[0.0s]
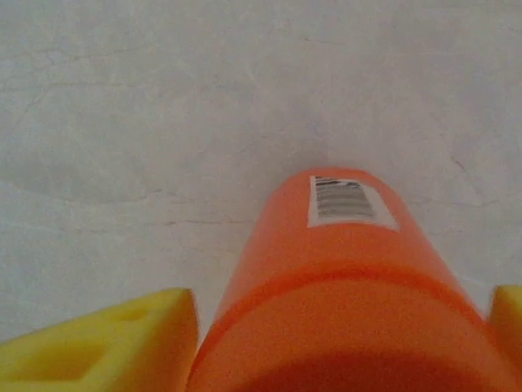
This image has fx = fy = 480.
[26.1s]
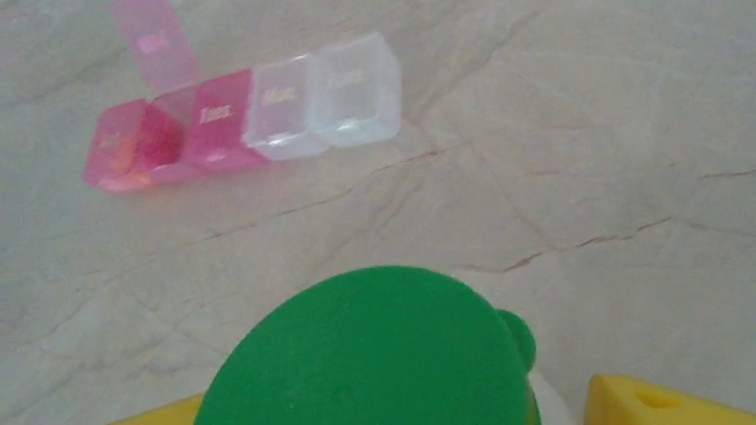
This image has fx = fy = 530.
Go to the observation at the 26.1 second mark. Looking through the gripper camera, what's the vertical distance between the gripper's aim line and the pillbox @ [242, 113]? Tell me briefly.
Around 14 mm up, I think.
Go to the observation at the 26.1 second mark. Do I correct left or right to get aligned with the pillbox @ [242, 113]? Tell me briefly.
Left, that's it.
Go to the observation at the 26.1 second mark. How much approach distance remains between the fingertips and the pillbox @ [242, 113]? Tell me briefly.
The pillbox @ [242, 113] is 133 mm ahead.
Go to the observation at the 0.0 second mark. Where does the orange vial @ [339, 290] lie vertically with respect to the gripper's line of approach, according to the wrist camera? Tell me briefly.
Move 19 mm up.
